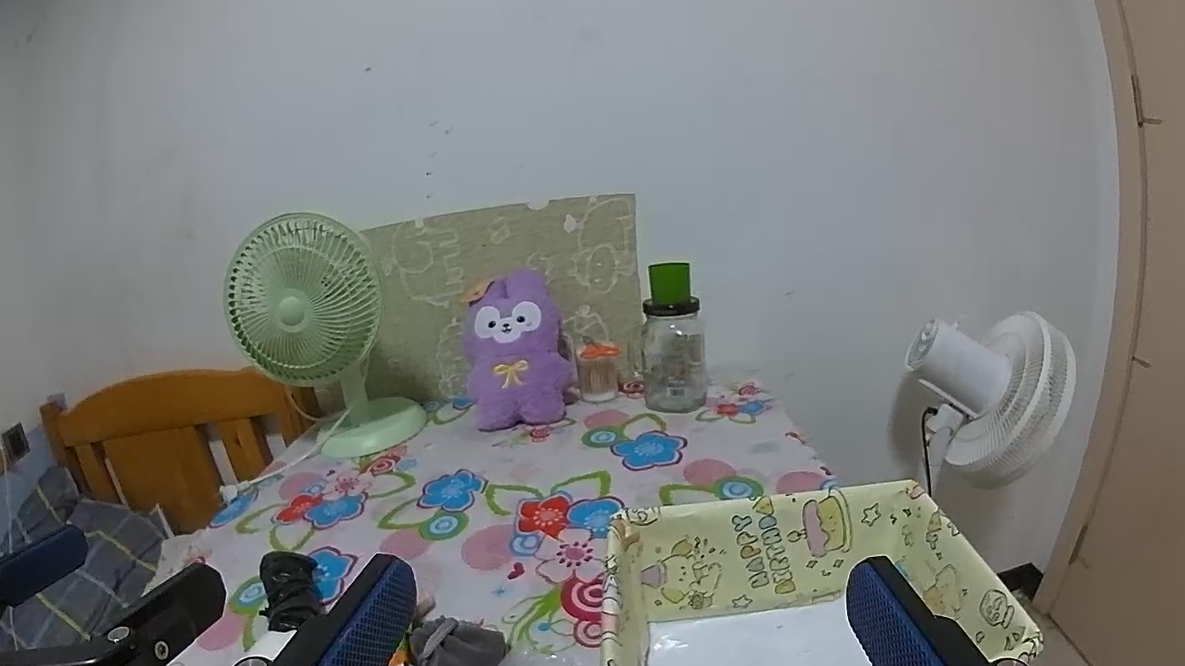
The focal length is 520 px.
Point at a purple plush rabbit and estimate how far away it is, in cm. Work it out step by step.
Position in the image: (518, 371)
Opposite edges: (471, 362), (558, 340)
Span in pixels = √((558 − 471)² + (362 − 340)²) = 90 px
Real span ≈ 12.1 cm
Depth = focal length × real span ÷ span in pixels = 520 × 12.1 ÷ 90 = 69.9 cm
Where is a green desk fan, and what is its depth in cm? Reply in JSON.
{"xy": [302, 283], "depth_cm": 50.4}
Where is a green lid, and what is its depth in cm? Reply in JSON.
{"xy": [669, 280], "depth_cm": 62.9}
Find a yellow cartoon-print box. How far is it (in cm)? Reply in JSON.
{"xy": [772, 551], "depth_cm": 30.7}
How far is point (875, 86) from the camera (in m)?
0.653
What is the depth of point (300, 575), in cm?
35.8
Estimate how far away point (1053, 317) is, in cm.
80.7
